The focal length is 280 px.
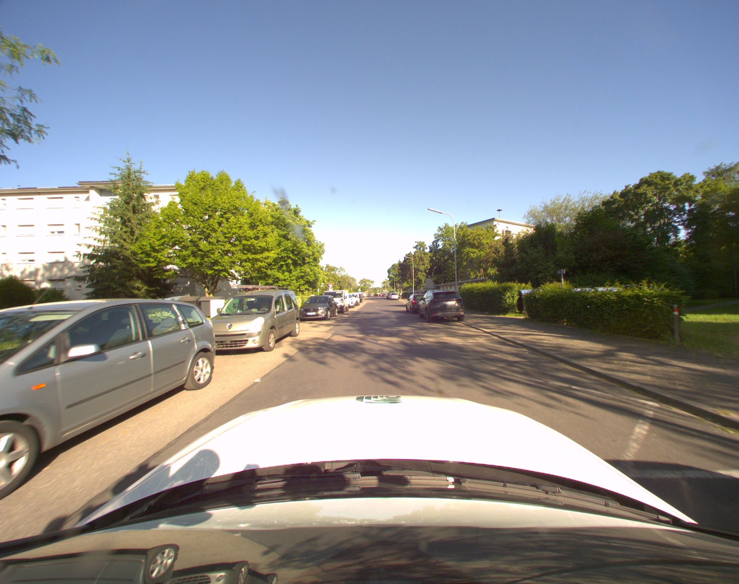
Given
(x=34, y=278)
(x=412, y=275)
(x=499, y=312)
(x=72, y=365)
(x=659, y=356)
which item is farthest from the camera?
(x=412, y=275)

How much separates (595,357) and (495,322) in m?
7.01

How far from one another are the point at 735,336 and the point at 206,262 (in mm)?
24954

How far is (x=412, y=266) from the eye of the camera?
5715 cm

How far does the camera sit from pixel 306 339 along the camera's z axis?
10.1 meters

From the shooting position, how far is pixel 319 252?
29.6m

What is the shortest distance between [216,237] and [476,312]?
699 inches

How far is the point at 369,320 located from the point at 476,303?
25.7 feet

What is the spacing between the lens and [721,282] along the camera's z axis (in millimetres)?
29367

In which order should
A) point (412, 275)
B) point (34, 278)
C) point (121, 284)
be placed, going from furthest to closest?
point (412, 275) → point (34, 278) → point (121, 284)

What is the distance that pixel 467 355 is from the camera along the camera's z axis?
6.74 metres

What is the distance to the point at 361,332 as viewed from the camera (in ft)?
36.7

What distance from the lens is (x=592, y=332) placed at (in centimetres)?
894

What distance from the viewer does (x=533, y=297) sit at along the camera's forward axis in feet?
41.4

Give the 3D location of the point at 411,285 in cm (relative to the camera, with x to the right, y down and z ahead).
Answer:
(1057, -148, 7840)

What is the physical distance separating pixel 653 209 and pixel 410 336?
40.2 m

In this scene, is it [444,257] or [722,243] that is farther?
[444,257]

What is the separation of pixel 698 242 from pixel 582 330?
120 ft

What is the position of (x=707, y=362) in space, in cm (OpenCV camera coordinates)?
(638, 135, 530)

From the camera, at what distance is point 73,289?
2694 cm

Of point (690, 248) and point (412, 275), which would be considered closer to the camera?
point (690, 248)

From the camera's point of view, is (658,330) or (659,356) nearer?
(659,356)

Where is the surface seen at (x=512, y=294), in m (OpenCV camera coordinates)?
(7.79, 0.22, 15.61)
